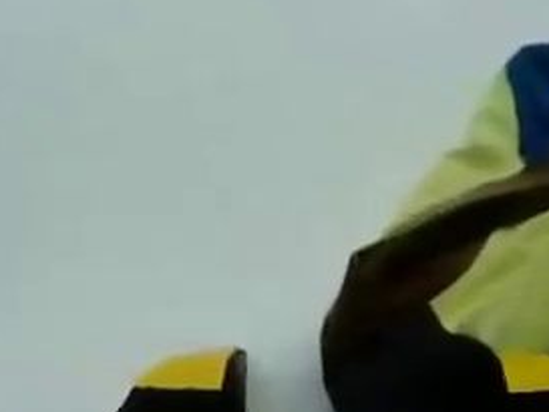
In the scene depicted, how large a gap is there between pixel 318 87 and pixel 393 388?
5.84 inches

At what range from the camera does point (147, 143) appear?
0.594 feet

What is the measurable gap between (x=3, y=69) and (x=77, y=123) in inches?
3.47

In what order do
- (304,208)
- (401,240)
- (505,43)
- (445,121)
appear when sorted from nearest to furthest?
(401,240) < (304,208) < (445,121) < (505,43)

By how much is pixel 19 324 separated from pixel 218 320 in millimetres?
76

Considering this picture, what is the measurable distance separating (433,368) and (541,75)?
0.490 feet

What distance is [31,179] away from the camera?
0.551 ft

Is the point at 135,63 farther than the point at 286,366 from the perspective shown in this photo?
Yes

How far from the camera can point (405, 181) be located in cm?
17.3

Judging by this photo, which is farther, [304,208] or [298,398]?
[304,208]

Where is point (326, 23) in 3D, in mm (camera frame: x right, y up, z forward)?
(29, 112, 243)

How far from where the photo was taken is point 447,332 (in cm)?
12.5

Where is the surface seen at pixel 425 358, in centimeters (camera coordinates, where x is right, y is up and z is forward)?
(4.1, -4.5, 11.1)

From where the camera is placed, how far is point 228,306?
0.141m

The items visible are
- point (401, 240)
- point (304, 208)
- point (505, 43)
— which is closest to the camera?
point (401, 240)

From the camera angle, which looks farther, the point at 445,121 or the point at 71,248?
the point at 445,121

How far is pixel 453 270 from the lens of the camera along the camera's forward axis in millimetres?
140

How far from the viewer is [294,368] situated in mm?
129

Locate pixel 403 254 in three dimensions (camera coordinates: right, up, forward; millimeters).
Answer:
(44, -17, 142)

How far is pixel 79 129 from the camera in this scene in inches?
7.29

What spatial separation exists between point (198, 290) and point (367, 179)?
8.2 cm

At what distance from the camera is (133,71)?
0.688 feet

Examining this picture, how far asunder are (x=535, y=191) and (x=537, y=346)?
67 millimetres
